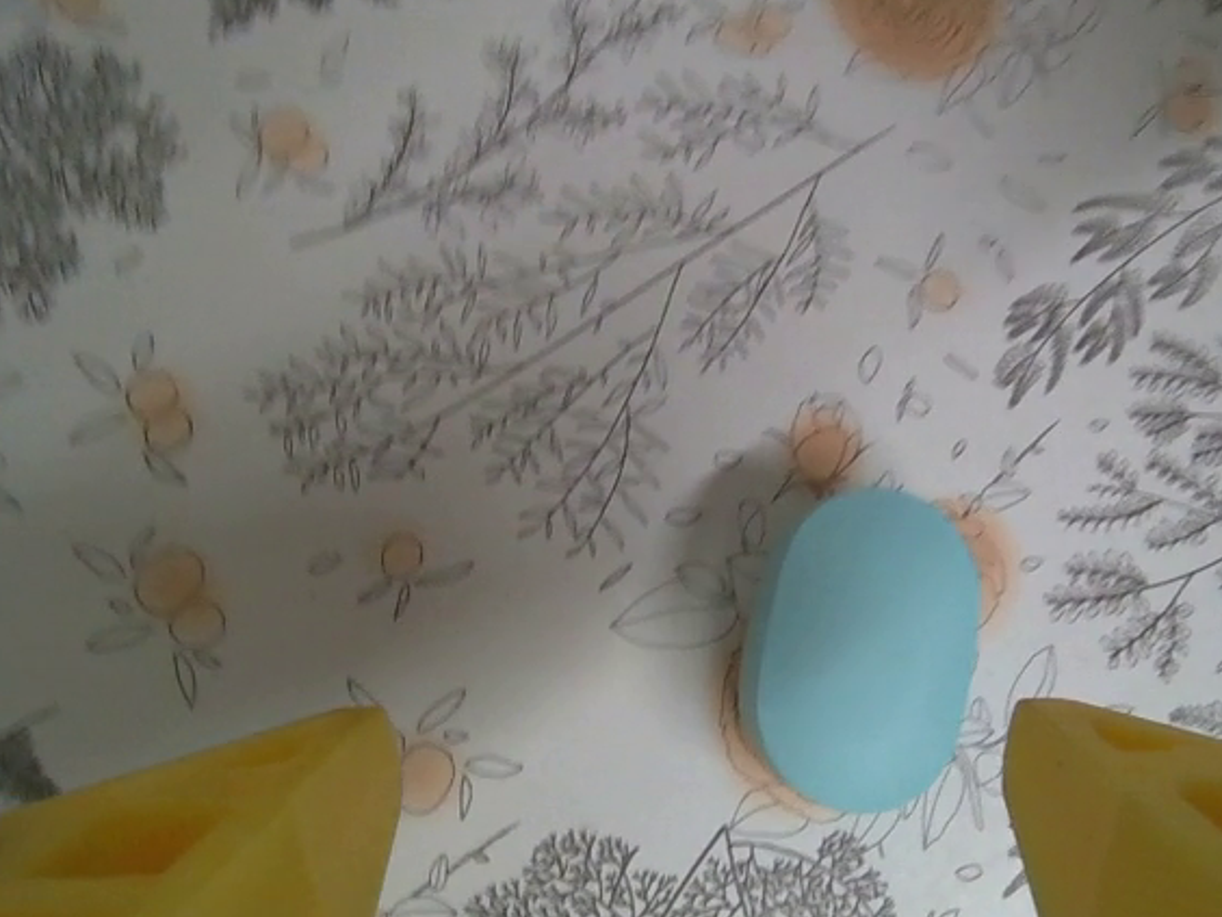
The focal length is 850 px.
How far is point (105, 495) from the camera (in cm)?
16.2
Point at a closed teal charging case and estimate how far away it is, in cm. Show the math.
Pixel: (863, 651)
Edge pixels: (824, 807), (897, 490)
Size in the image = sqrt((897 - 824)^2 + (807 - 490)^2) = 325 px
Real size ≈ 5.9 cm
Distance = focal length * real size / size in the image = 850 * 5.9 / 325 = 15.4 cm
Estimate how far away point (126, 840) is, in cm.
6.9
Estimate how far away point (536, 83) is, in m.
0.192
